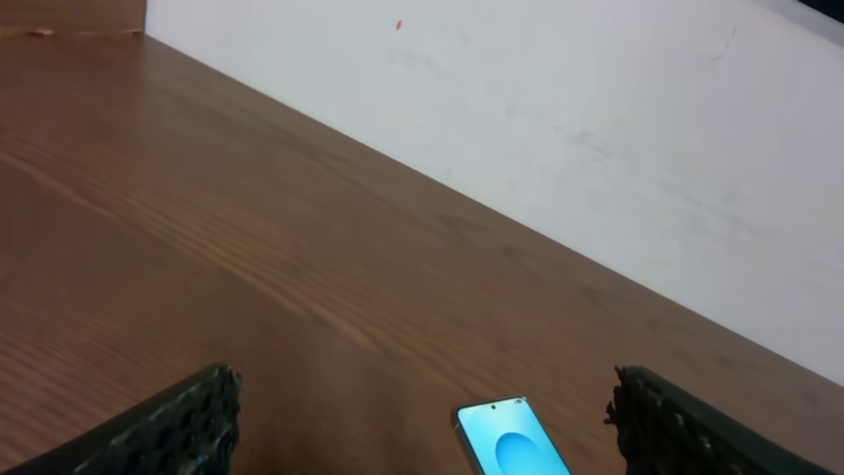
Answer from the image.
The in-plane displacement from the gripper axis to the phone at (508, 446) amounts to 57mm to the right and 182mm down.
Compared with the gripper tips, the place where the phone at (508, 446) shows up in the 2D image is lower.
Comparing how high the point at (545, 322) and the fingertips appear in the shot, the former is higher.
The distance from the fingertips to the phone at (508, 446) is 229mm.
